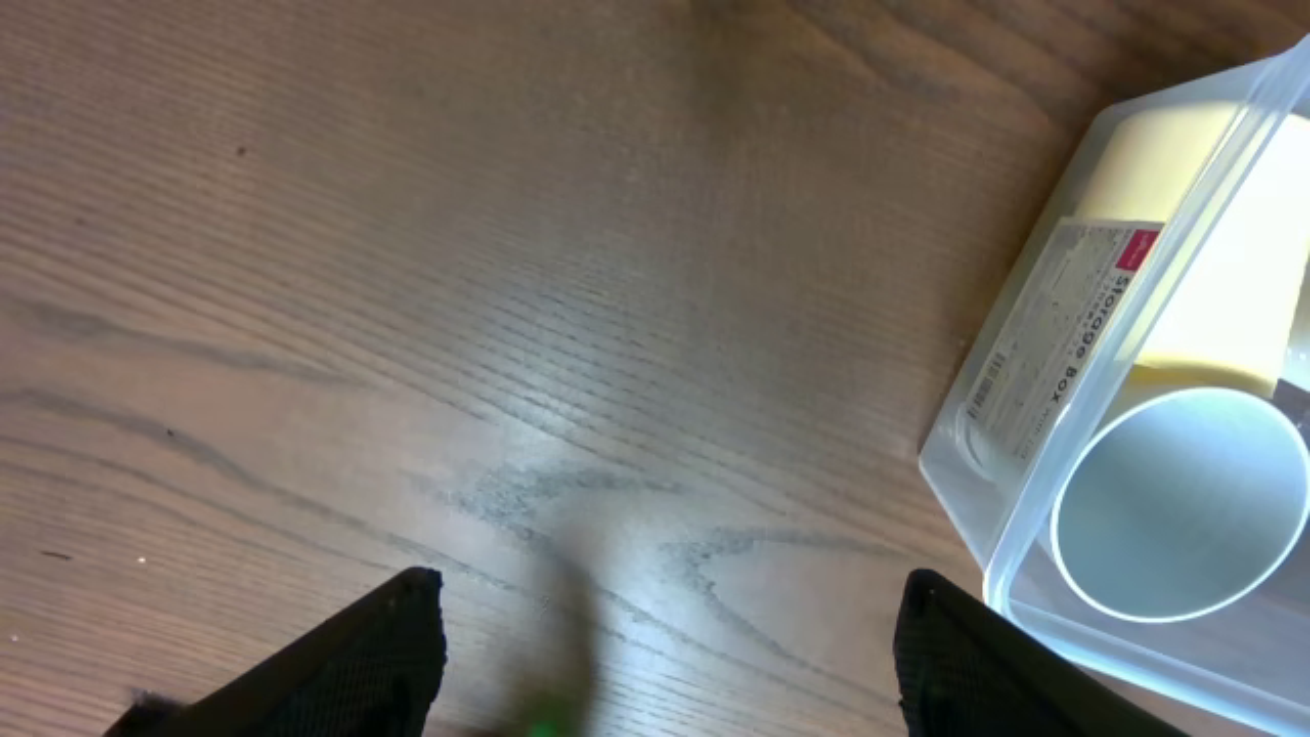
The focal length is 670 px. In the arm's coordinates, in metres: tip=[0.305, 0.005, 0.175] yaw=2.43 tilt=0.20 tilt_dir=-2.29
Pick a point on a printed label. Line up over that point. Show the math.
Printed label: pixel (1094, 256)
Where the gripper would land: (657, 338)
Gap right in the image ≈ 0.138 m
Gap up in the image ≈ 0.041 m
Image right, in the arm's axes = (cos(yaw), sin(yaw)) = (cos(2.43), sin(2.43)) = (-0.757, 0.653)
Image up, in the arm's axes = (-sin(yaw), cos(yaw)) = (-0.653, -0.757)
Move = gap right × image right + gap up × image up = 0.138 × (-0.757, 0.653) + 0.041 × (-0.653, -0.757) = (-0.131, 0.059) m
Target = tip + move = (0.305, 0.005) + (-0.131, 0.059) = (0.174, 0.064) m
Length of the move = √((-0.131)² + 0.059²) = 0.144 m
Lined up already (within 0.02 m)? 0.144 ≥ 0.02, so no
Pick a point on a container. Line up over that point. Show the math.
Container: pixel (1249, 658)
Where the gripper would land: (657, 338)
Gap right in the image ≈ 0.283 m
Gap up in the image ≈ -0.151 m
Image right, in the arm's axes = (cos(yaw), sin(yaw)) = (cos(2.43), sin(2.43)) = (-0.757, 0.653)
Image up, in the arm's axes = (-sin(yaw), cos(yaw)) = (-0.653, -0.757)
Move = gap right × image right + gap up × image up = 0.283 × (-0.757, 0.653) + (-0.151) × (-0.653, -0.757) = (-0.116, 0.299) m
Target = tip + move = (0.305, 0.005) + (-0.116, 0.299) = (0.189, 0.304) m
Length of the move = √((-0.116)² + 0.299²) = 0.321 m
Lined up already (within 0.02 m)? 0.321 ≥ 0.02, so no
